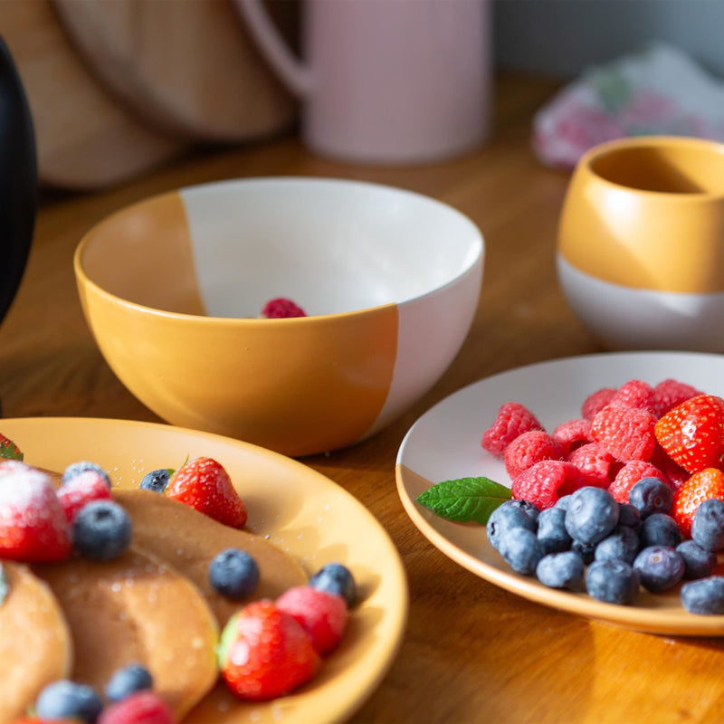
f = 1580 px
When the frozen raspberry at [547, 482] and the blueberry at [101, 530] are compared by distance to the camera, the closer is the blueberry.
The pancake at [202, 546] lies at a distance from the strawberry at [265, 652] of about 0.05 m.
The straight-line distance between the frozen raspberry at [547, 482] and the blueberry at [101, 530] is 0.14 m.
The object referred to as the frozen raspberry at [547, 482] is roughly 0.02 m long.
